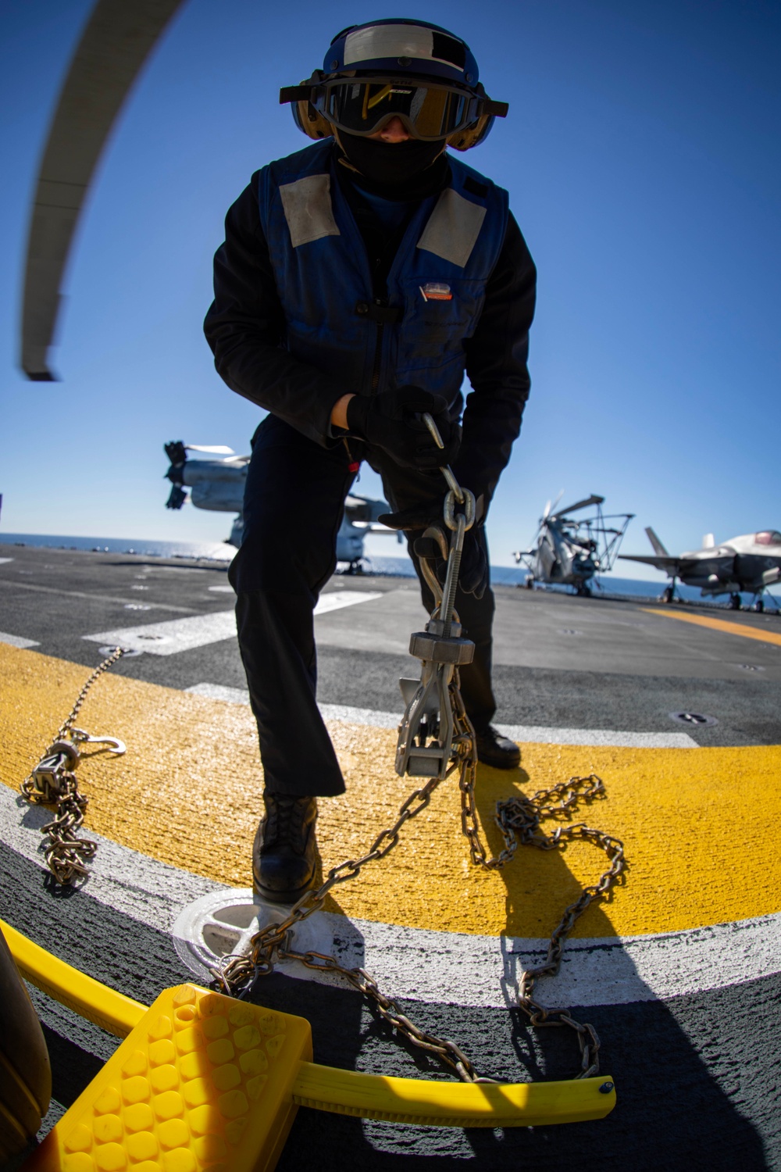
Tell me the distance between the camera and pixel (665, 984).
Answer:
896mm
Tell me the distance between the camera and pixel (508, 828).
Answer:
1252mm
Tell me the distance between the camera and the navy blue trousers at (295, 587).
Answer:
1130mm
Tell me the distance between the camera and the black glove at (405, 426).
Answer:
1026mm
